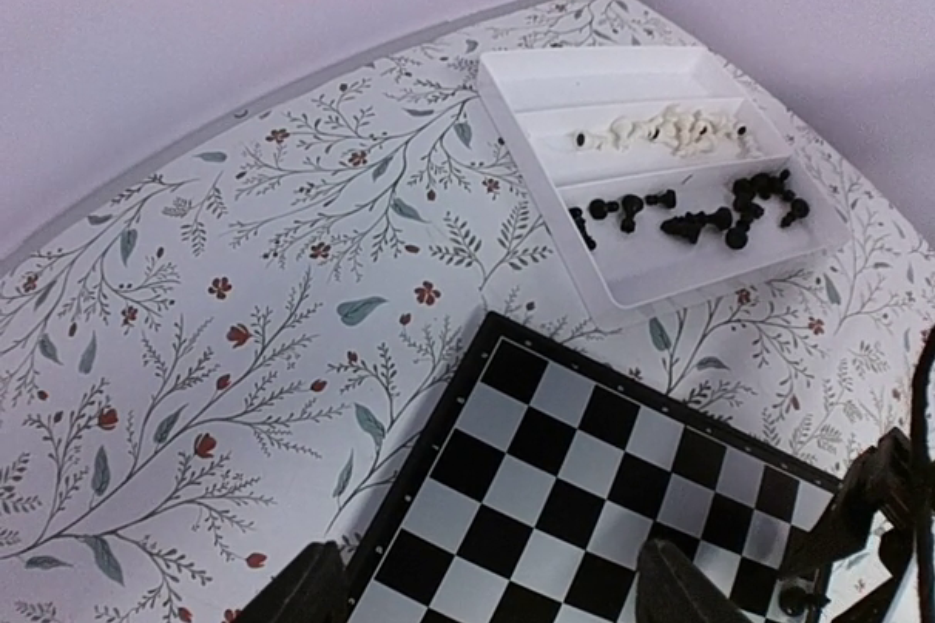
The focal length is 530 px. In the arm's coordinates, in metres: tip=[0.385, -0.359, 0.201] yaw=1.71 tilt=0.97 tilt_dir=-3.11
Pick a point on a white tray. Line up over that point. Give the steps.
White tray: at (543, 94)
Going straight down, the gripper lands at: (439, 575)
Error right in the image ≈ 0.077 m
Error up in the image ≈ 0.394 m
Image right, in the arm's axes = (cos(yaw), sin(yaw)) = (cos(1.71), sin(1.71)) = (-0.139, 0.990)
Image up, in the arm's axes = (-sin(yaw), cos(yaw)) = (-0.990, -0.139)
Move = error right · image right + error up · image up = 0.077 · (-0.139, 0.990) + 0.394 · (-0.990, -0.139) = (-0.401, 0.021) m
Target = tip + move = (0.385, -0.359) + (-0.401, 0.021) = (-0.016, -0.338) m
Distance to move = √((-0.401)² + 0.021²) = 0.402 m
Lined up before the move (within 0.02 m)? 0.402 ≥ 0.02, so no
